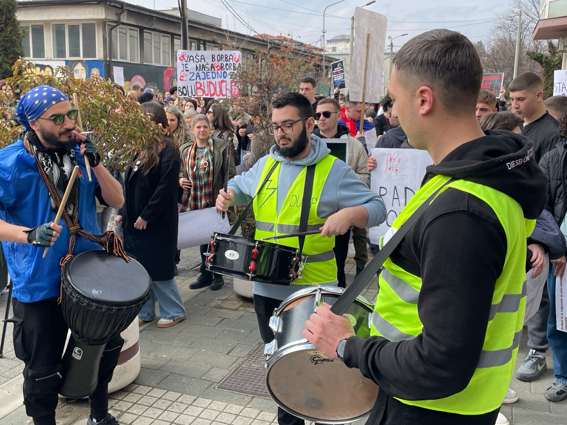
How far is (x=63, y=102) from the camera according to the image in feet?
10.4

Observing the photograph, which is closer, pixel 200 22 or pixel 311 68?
pixel 311 68

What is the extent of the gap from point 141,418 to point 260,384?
3.10ft

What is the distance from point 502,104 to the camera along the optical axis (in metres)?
15.2

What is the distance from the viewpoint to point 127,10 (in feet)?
106

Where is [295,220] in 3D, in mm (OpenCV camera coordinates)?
(69, 46, 3331)

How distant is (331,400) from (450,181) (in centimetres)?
112

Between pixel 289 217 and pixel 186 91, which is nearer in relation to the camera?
pixel 289 217

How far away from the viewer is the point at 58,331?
3.25 m

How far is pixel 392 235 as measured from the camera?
1613mm

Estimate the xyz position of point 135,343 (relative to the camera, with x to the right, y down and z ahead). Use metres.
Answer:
(-1.15, 1.02, 4.31)

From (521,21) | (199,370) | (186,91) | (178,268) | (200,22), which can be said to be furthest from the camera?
(521,21)

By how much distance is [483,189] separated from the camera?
143 cm

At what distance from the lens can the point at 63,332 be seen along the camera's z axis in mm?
3297

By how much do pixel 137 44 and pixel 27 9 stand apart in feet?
20.9

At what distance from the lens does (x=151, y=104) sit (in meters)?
5.48

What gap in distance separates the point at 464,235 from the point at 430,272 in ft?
0.41

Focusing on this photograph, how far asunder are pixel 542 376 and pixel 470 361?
364cm

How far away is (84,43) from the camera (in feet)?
105

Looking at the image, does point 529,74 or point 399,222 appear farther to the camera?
point 529,74

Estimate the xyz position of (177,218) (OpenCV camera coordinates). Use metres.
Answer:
(-1.07, 0.06, 5.59)

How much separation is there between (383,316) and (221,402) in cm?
270

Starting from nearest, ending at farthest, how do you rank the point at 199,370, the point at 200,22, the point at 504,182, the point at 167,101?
the point at 504,182
the point at 199,370
the point at 167,101
the point at 200,22
